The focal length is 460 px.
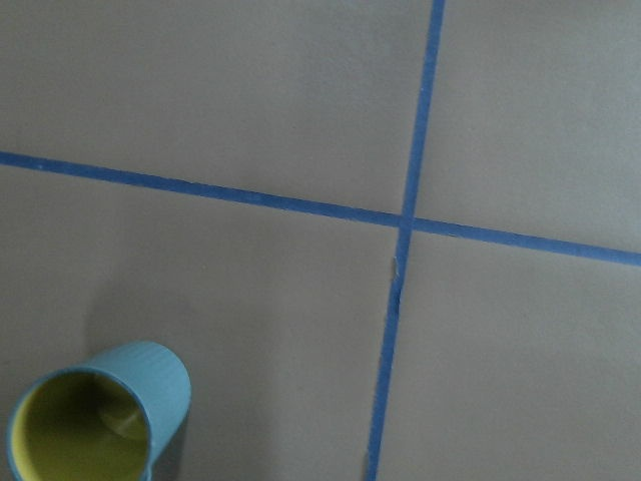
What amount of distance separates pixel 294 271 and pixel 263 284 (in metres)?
0.03

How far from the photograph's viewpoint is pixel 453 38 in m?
0.36

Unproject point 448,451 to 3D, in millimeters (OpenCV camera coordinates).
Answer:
(98, 164, 357)

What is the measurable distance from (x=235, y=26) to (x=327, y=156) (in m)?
0.12

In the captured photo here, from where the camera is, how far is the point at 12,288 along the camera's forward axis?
35.3 centimetres

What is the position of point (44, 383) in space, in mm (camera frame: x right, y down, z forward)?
(-170, 88, 283)

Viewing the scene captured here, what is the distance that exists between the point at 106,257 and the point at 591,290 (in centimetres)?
37.8

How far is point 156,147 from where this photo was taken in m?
0.36

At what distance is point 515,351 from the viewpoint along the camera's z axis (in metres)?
0.36

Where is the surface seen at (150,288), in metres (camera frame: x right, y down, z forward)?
(-0.131, 0.038, 0.356)

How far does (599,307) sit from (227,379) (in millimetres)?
295

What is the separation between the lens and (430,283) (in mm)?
360

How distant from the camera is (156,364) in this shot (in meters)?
0.32

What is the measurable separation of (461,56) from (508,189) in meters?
0.11

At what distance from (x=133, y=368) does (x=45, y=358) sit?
106 millimetres

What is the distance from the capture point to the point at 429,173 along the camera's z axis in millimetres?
362

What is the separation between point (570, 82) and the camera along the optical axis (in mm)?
365

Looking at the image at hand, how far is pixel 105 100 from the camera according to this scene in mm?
359
